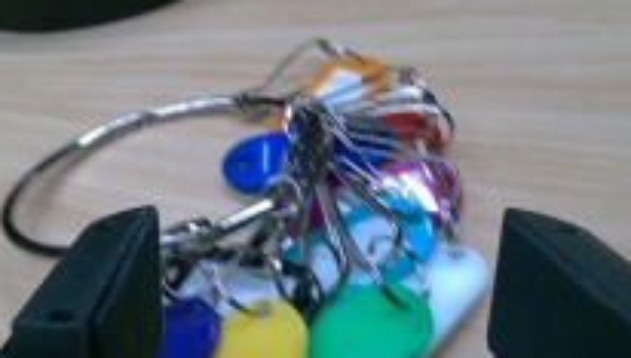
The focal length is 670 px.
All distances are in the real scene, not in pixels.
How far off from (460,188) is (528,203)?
0.064ft

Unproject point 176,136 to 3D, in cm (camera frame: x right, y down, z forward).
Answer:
(-4.3, -1.3, 20.6)

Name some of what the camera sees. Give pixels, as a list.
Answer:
- large wire ring (117, 157)

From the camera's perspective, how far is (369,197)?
0.528ft

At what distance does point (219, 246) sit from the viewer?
0.154 metres

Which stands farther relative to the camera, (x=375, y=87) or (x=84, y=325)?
(x=375, y=87)

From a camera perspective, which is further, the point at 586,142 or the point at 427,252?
the point at 586,142

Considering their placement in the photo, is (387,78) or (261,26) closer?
(387,78)

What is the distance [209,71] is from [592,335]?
178 mm

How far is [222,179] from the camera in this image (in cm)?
18.9

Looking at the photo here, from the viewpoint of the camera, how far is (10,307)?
0.160 m

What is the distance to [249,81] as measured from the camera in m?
0.226

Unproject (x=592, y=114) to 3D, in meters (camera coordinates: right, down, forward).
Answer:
(0.078, -0.018, 0.196)

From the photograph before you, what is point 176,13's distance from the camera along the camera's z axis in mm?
266

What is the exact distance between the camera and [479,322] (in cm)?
14.7

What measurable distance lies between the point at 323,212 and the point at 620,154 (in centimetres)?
8.5

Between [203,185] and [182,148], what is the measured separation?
0.064 feet

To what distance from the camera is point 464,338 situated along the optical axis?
0.144 meters
